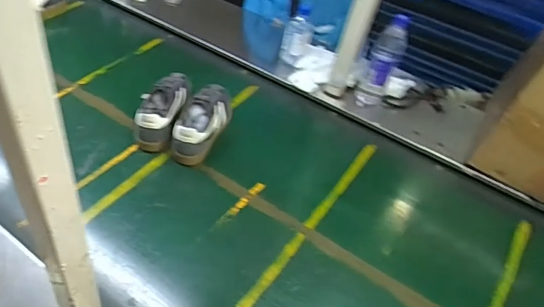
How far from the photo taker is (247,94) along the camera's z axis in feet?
3.94

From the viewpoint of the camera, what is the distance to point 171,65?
4.082ft

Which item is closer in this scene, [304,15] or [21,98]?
[21,98]

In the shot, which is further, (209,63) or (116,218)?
(209,63)

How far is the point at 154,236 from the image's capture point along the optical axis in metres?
0.83

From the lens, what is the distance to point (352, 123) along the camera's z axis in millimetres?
1303

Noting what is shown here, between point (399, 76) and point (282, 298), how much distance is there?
780 mm

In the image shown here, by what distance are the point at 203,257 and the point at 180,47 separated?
2.258ft

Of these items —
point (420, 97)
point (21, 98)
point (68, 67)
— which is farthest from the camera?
point (68, 67)

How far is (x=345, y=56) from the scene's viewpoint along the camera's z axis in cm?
114.4

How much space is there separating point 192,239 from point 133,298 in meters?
0.17

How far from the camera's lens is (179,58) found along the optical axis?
1258mm

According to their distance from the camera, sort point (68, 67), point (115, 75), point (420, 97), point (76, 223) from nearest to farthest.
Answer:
1. point (76, 223)
2. point (115, 75)
3. point (420, 97)
4. point (68, 67)

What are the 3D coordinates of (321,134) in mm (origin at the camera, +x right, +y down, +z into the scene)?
(141, -55, 1361)

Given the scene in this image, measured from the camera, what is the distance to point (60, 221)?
1.284 feet

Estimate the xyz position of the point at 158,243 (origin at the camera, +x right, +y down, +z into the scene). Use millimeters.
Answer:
(-223, 176, 827)

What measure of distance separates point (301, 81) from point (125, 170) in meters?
0.53

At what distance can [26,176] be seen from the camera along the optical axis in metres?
0.33

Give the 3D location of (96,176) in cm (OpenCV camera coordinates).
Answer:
(-38.3, 5.0, 90.5)

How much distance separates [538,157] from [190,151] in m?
0.80

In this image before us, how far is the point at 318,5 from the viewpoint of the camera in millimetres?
1409

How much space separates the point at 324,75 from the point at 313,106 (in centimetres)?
12.5

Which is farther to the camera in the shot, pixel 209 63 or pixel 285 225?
pixel 209 63
